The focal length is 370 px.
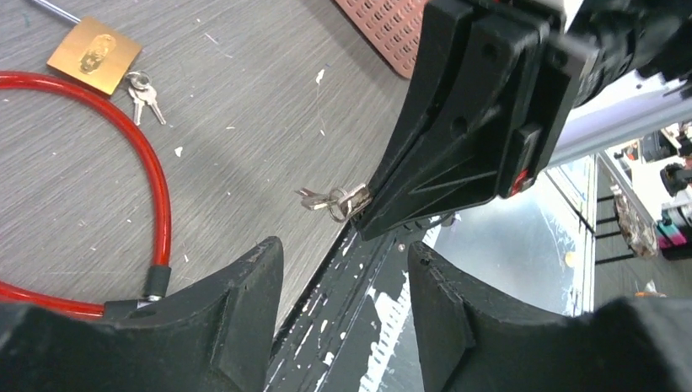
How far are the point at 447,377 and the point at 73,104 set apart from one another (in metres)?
0.374

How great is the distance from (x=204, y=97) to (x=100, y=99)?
0.099m

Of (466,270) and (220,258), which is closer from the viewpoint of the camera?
(220,258)

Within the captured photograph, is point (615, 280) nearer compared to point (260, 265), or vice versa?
point (260, 265)

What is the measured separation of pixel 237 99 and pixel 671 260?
5.224 meters

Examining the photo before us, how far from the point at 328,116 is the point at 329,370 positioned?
31.3 cm

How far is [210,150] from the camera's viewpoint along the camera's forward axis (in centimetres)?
38.1

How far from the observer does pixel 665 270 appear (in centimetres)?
376.8

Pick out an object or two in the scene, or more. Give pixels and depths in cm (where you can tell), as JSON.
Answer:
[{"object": "red cable lock", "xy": [157, 175]}, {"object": "brass padlock", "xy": [93, 49], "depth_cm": 32.7}]

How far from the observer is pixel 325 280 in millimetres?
414

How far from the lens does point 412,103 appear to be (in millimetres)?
179

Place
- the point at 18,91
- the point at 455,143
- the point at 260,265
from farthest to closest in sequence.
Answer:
the point at 18,91, the point at 455,143, the point at 260,265

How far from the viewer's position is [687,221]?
3671mm

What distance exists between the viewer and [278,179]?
42.0 cm

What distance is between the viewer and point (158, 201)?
1.076ft

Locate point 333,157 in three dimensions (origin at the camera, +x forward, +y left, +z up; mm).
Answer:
(479, 16, 51)

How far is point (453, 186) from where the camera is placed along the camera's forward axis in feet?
0.659

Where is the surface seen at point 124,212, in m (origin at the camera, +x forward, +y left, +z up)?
(0.316, 0.192, -0.014)
